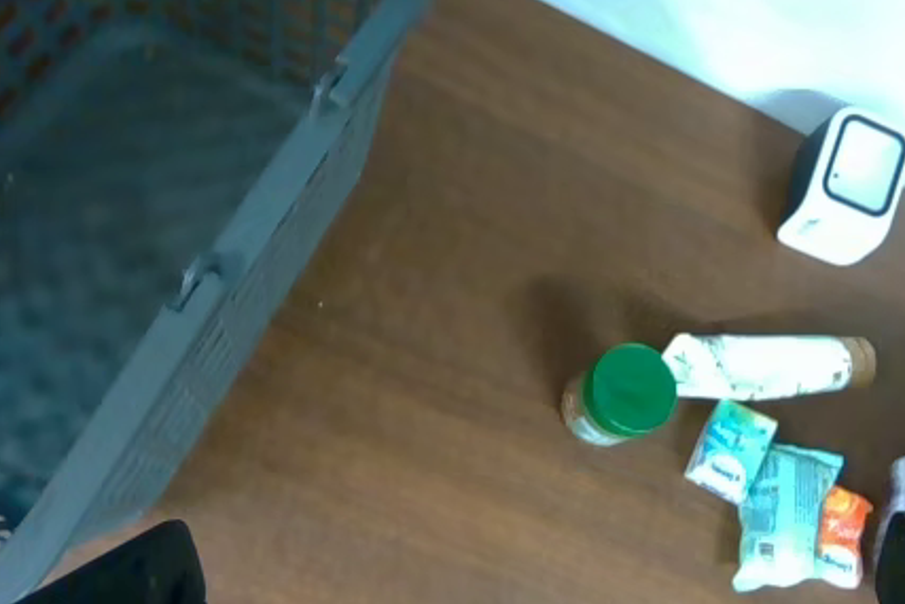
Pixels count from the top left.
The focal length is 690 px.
Hmm, which would you say is smaller in real life, the white barcode scanner or the green packet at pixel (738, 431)? -> green packet
Measured against the white barcode scanner, does the green round lid sit left or right in the frame? -> left
relative to the white barcode scanner, is the green packet down or up in the photo -> down
Tell me whether the white barcode scanner needs to go down or up in the image to reach the green round lid. -> down
Does the green round lid measure wider than 3.9 cm? Return a boolean. -> true
